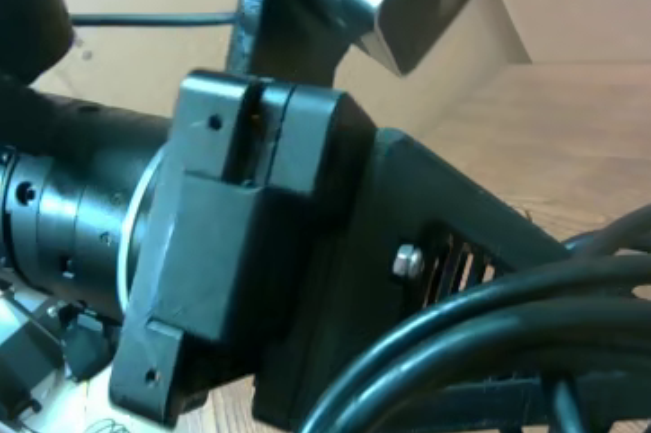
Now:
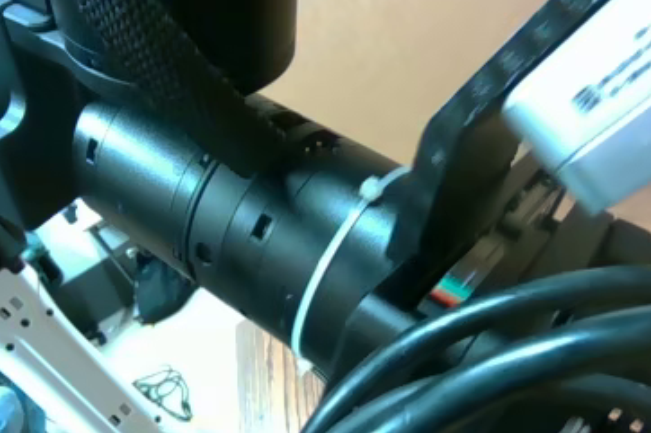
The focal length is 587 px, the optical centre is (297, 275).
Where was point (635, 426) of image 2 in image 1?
moved
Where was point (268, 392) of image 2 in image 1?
[201, 426]
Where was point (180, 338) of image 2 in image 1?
hidden
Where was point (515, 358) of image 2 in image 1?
moved
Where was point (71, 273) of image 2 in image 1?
out of view
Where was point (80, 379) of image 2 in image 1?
out of view
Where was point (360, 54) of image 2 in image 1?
hidden
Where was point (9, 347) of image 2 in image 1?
out of view
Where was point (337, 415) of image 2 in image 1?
on the gripper
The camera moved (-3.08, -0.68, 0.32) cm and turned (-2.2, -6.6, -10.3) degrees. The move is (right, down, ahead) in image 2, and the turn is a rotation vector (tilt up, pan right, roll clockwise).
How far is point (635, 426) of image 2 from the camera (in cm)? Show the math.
In image 1: it moved, so can't triangulate
Depth ≈ 11.3 cm
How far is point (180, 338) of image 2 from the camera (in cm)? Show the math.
In image 1: hidden, so can't triangulate
Depth ≈ 326.6 cm
